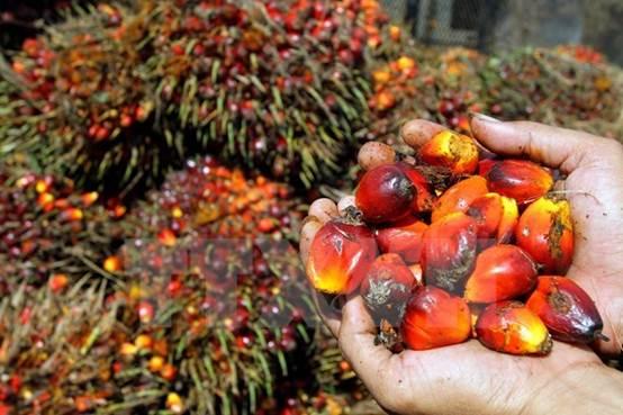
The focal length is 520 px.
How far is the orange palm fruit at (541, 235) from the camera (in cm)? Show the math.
Endpoints: (546, 197), (546, 273)
Physical span ≈ 4.0 cm
Span in the image = 273 - 197 = 76 px
Depth = focal length · physical span / span in the image = 520 · 4.0 / 76 = 27.4 cm
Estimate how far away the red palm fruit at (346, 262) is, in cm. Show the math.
Endpoints: (340, 221), (340, 294)
Physical span ≈ 3.9 cm
Span in the image = 294 - 221 = 73 px
Depth = focal length · physical span / span in the image = 520 · 3.9 / 73 = 27.8 cm
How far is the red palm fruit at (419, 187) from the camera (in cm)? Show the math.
Endpoints: (405, 162), (420, 212)
Physical span ≈ 2.9 cm
Span in the image = √((420 - 405)² + (212 - 162)²) = 52 px
Depth = focal length · physical span / span in the image = 520 · 2.9 / 52 = 29.0 cm
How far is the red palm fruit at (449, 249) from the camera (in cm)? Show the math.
Endpoints: (456, 212), (456, 295)
Physical span ≈ 4.1 cm
Span in the image = 295 - 212 = 83 px
Depth = focal length · physical span / span in the image = 520 · 4.1 / 83 = 25.7 cm
